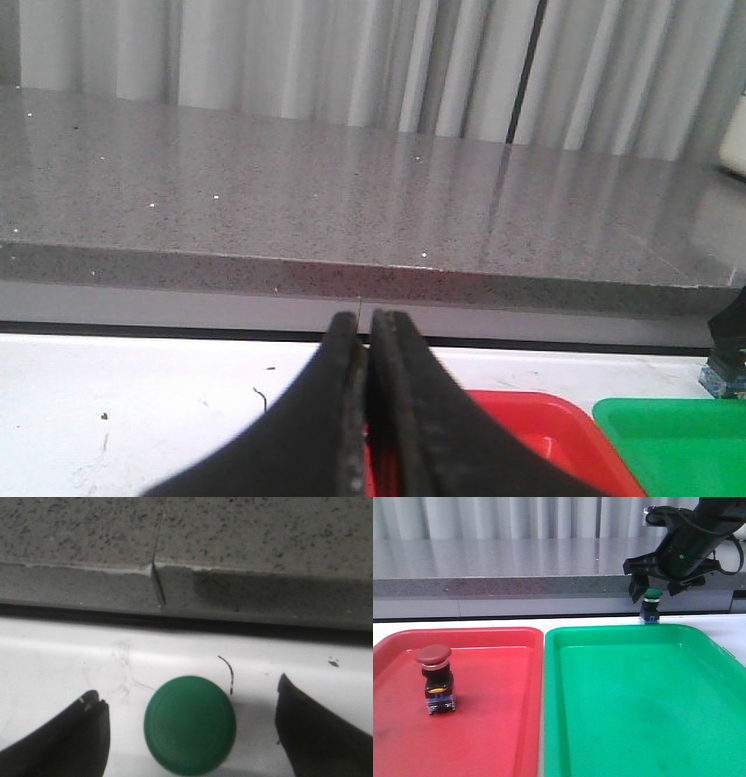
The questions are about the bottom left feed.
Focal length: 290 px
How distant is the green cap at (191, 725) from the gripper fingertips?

7 millimetres

